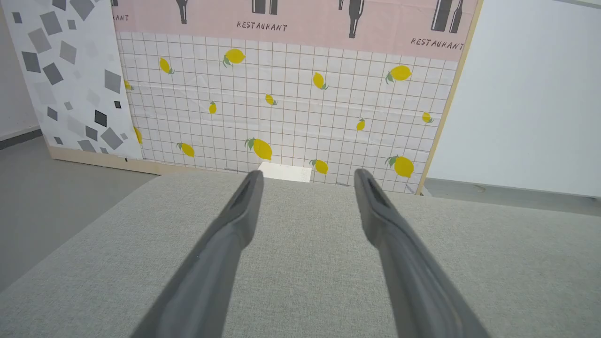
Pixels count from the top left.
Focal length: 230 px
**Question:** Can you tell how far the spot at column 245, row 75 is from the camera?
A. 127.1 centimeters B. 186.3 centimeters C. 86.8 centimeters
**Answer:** C

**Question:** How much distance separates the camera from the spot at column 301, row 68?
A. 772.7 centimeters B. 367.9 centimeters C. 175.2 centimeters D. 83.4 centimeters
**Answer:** D

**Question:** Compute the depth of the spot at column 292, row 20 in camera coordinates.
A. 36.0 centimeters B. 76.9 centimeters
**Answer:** B

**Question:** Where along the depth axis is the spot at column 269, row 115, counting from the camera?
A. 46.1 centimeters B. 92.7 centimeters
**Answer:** B

